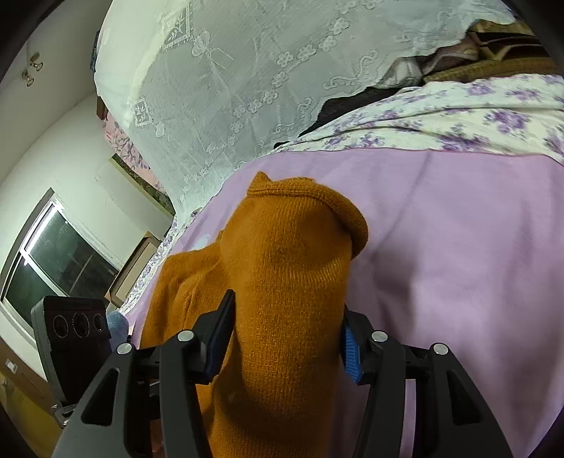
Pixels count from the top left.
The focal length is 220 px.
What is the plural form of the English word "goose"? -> The plural form of "goose" is "geese".
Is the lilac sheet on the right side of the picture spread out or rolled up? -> The lilac sheet is spread out.
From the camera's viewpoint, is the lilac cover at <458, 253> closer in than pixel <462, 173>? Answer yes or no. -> Yes.
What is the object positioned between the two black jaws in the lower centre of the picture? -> It is a piece of brownish-orange fabric.
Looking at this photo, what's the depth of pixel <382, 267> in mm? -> 159 mm.
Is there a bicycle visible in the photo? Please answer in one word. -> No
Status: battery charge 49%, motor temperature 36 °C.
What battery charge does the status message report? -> The reported battery charge is 49%.
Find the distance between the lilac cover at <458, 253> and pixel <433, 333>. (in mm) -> 58 mm.
